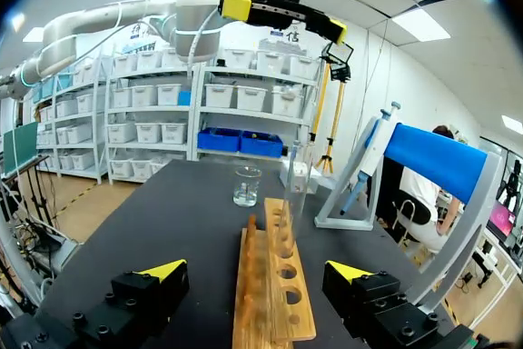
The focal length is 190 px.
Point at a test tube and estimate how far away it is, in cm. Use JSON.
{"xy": [300, 156], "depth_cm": 15.8}
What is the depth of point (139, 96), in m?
1.580
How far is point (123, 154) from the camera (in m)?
2.072
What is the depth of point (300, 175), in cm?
16.7
